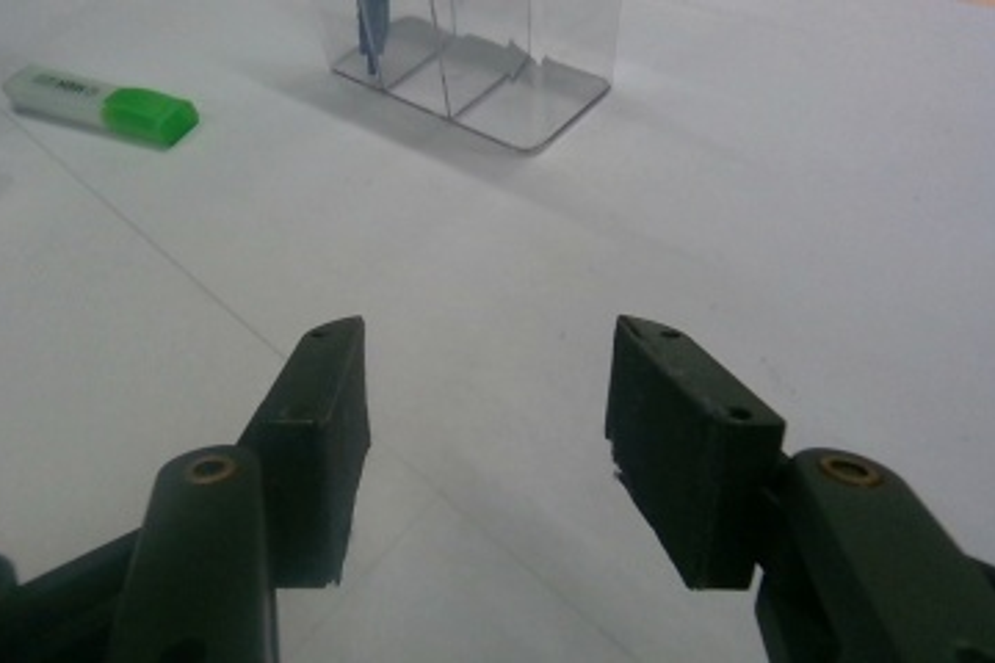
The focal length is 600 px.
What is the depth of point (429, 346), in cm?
18.8
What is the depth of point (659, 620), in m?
0.135
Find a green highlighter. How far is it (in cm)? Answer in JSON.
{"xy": [150, 117], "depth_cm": 26.9}
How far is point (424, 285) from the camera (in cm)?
20.3
